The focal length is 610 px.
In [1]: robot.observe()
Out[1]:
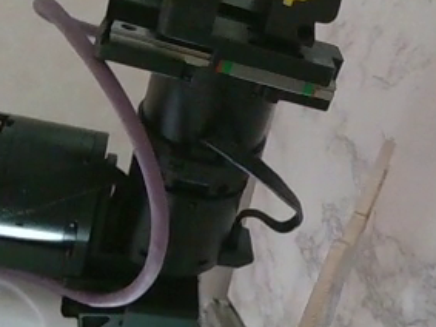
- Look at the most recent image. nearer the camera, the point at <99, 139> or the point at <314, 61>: the point at <314, 61>
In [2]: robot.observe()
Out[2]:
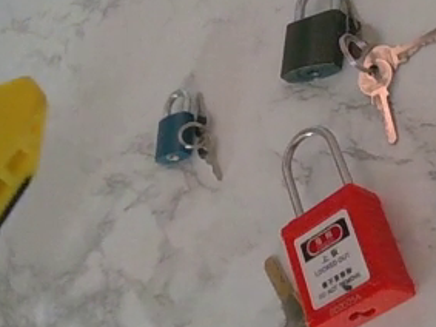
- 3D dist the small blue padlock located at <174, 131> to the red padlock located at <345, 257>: 147 millimeters
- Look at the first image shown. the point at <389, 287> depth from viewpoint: 364 millimeters
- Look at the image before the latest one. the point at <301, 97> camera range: 243 millimeters
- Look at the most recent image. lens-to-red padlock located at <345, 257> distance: 219 millimeters
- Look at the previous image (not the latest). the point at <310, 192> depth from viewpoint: 523 millimeters
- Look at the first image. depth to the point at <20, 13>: 678 millimeters
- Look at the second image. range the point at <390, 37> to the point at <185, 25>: 158 millimeters
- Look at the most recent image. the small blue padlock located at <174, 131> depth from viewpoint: 337 millimeters
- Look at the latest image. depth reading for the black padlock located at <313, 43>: 274 millimeters
